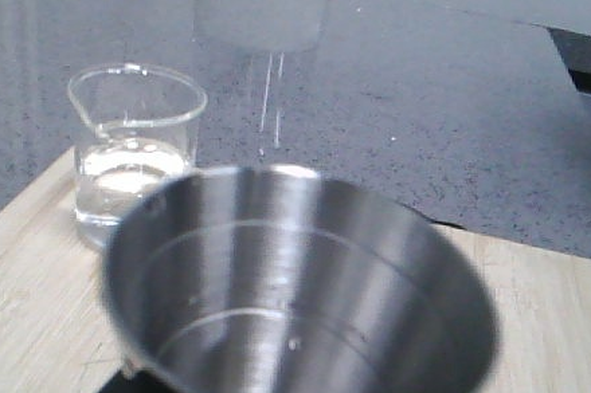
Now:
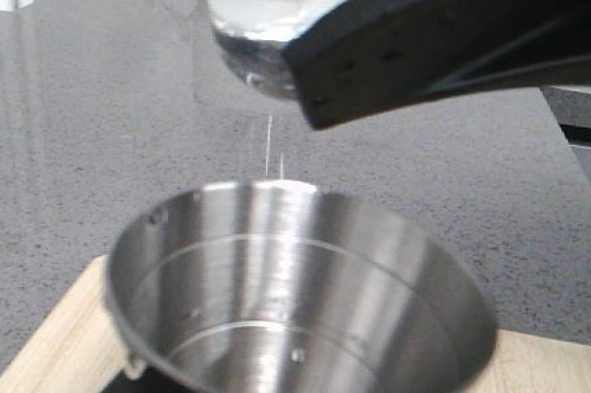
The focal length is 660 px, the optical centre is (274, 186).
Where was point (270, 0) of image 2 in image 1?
moved
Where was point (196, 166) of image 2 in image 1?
[189, 74]
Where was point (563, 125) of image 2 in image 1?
[571, 70]
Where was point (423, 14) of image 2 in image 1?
moved
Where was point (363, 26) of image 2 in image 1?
moved
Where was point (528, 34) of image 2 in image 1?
moved
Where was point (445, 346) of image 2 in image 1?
on the gripper
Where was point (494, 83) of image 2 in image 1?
moved
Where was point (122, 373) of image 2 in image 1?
on the gripper
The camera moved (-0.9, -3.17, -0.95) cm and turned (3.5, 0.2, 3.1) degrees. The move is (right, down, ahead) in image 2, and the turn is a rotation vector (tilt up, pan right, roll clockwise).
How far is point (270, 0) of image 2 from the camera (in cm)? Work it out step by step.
In image 1: it moved, so can't triangulate
Depth by eye: about 11.1 cm
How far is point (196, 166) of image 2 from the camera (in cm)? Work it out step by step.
In image 1: (189, 74)
Lens distortion: small
With the camera's turn undone = (189, 74) rotated by (-3.5, -0.2, -3.1) degrees = (183, 120)
Disparity in y = 120 - 166 = -46 px
Pixels from centre = 120 - 186 = -66 px
Depth = (focal length * move down - pixels from centre * move ahead) / disparity = (660 * (-3.17) - (-66) * (-0.95)) / (-46) = (-2092.2 - 62.7) / (-46) = -2154.9 / (-46) = 46.8 cm
